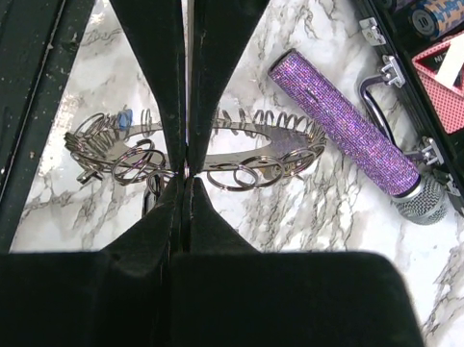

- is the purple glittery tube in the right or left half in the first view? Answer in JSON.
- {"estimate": "right"}
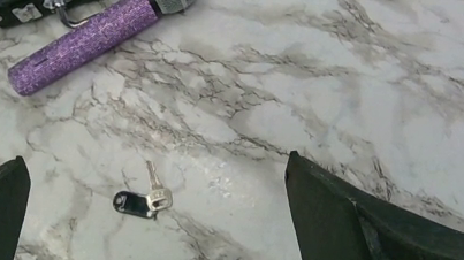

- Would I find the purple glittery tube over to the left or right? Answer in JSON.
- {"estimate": "left"}
